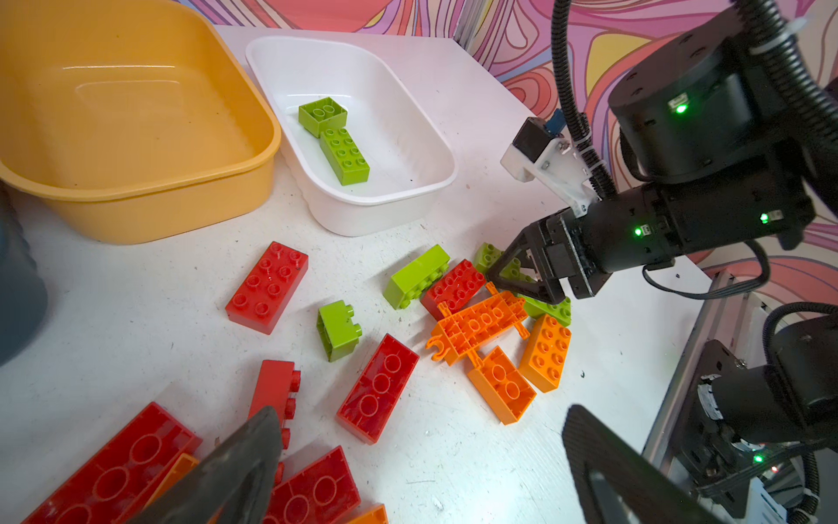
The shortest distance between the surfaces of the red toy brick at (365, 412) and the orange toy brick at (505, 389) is 4.8 centimeters.
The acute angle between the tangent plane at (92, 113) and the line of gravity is 89°.
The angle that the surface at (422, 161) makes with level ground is 85°.
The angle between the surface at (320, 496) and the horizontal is 3°.
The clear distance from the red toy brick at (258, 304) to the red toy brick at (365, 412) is 7.0 centimeters.
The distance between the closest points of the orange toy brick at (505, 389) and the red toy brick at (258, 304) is 15.4 centimeters.
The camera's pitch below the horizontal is 51°.
